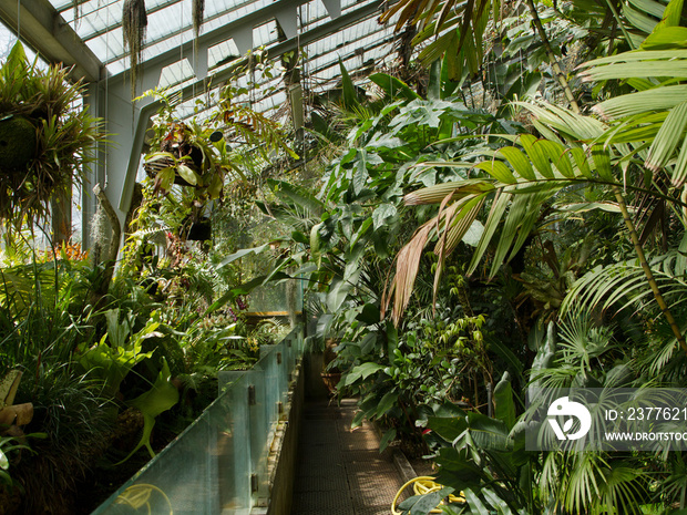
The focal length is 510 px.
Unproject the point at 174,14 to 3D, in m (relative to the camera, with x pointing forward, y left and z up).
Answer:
(5.26, 1.74, 2.50)

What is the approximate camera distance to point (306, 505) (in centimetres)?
341

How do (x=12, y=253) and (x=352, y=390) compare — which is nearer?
(x=12, y=253)

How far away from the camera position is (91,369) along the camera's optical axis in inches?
86.2

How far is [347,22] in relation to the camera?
247 inches

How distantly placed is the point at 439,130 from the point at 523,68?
4.56 ft

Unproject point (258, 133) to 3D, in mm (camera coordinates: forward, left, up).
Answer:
(3415, 567, 831)

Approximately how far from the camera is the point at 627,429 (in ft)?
5.40

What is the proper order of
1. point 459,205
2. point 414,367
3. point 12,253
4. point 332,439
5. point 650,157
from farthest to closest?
1. point 332,439
2. point 414,367
3. point 12,253
4. point 459,205
5. point 650,157

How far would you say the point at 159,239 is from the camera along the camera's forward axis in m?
4.37

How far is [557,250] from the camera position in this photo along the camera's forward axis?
512 cm

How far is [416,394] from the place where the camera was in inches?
139

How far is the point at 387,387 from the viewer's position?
3.78 metres

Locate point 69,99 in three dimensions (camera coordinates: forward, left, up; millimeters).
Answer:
(2173, 1163, 672)

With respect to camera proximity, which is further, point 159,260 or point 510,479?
point 159,260

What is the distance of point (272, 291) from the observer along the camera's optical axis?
6294 millimetres

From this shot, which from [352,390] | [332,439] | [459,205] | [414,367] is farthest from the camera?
[332,439]

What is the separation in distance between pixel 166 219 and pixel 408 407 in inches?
88.1

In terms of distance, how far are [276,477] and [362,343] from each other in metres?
1.29

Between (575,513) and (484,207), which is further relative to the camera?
(484,207)

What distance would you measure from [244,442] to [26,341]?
98 centimetres

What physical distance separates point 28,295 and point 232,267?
258 centimetres

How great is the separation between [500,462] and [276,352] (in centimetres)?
171
